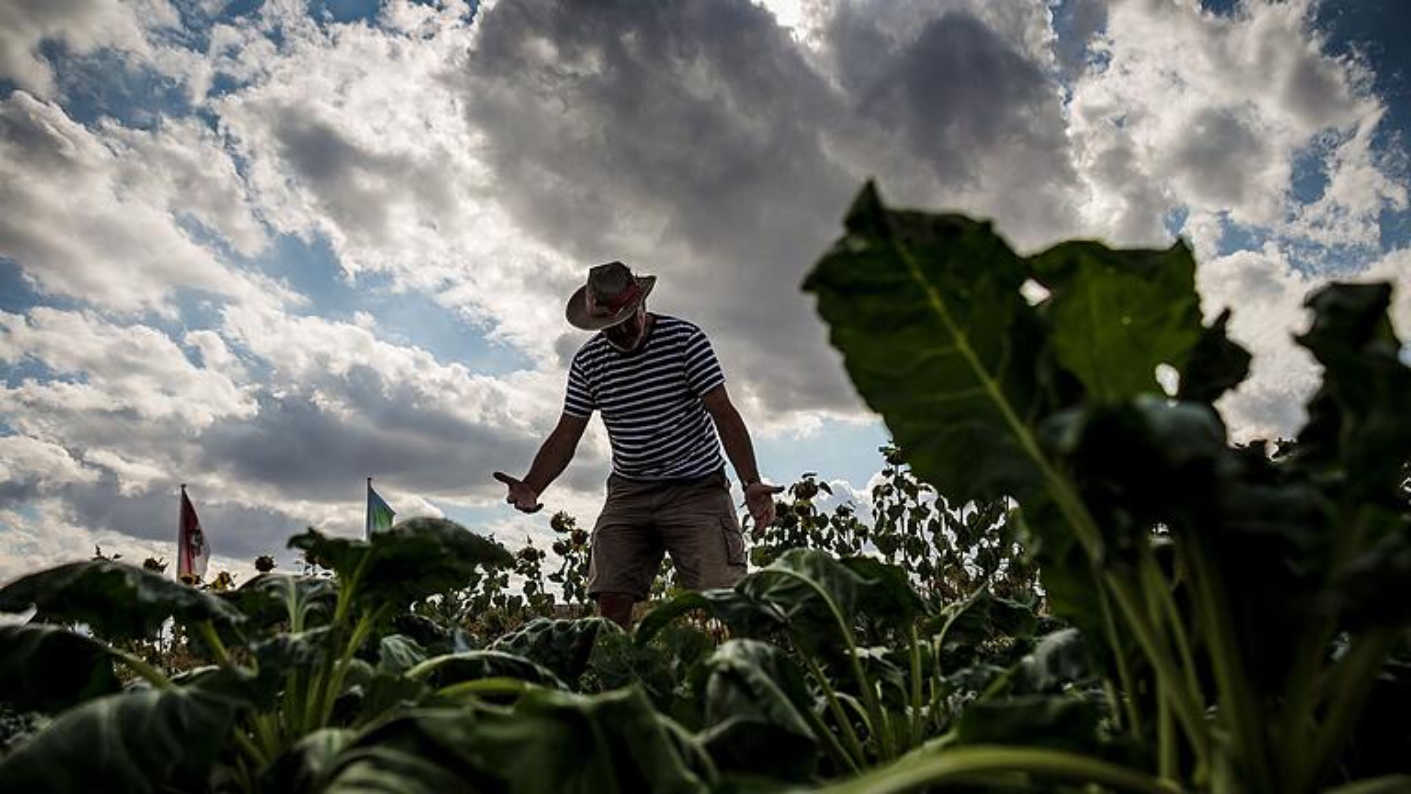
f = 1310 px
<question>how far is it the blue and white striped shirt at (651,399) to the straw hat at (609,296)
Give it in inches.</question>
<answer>15.7 inches</answer>
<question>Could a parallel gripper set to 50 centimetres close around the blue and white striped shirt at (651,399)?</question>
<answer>no</answer>
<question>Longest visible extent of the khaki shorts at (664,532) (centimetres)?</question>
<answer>54.2 centimetres</answer>
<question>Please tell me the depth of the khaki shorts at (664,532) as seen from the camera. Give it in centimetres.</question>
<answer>468.7 centimetres</answer>
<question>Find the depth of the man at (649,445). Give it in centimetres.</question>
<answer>469.0 centimetres</answer>
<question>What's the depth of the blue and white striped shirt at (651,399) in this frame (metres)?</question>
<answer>4.640 metres</answer>
